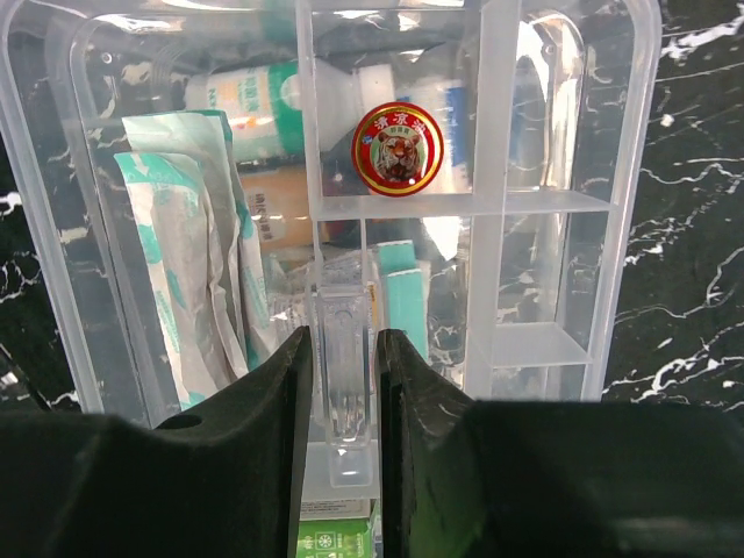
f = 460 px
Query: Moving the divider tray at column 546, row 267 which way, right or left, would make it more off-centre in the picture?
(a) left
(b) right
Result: b
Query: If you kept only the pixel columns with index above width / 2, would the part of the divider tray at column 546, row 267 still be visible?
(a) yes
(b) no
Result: a
